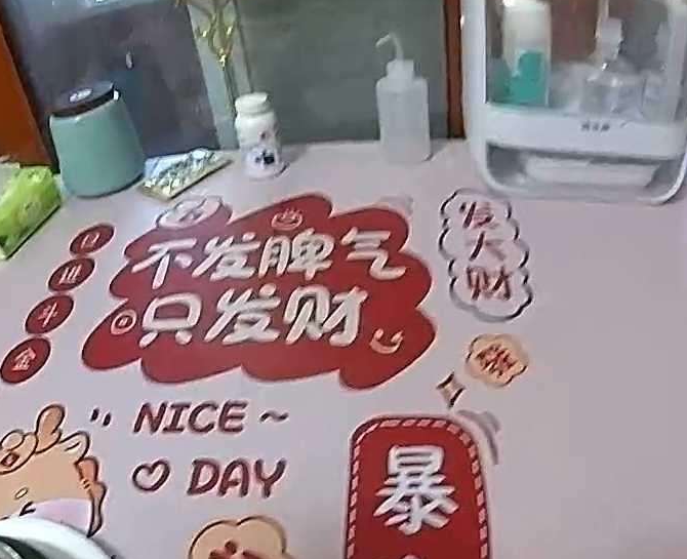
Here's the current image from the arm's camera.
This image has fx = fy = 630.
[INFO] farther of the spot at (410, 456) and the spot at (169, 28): the spot at (169, 28)
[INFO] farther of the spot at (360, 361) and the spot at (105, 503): the spot at (360, 361)
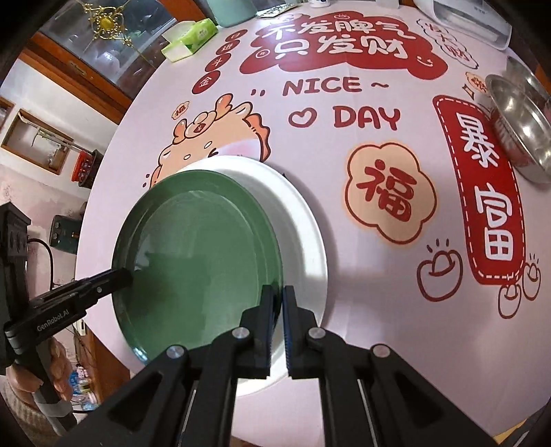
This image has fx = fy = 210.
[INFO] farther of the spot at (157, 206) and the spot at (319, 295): the spot at (157, 206)
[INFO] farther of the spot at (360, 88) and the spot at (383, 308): the spot at (360, 88)
